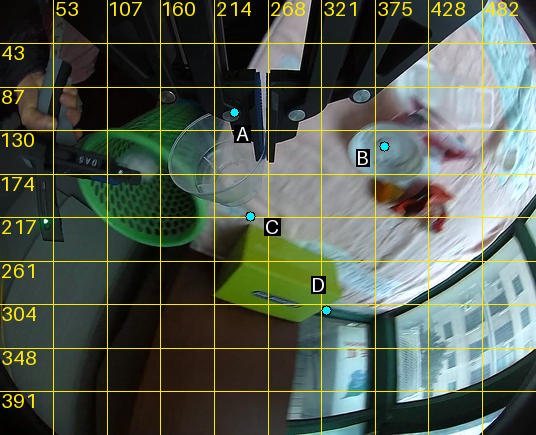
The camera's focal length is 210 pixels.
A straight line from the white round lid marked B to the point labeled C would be 238 millimetres long.
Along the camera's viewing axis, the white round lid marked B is 217 millimetres out.
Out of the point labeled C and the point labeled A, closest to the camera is the point labeled A.
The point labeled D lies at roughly 616 millimetres from the camera.
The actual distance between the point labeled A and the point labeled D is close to 695 millimetres.
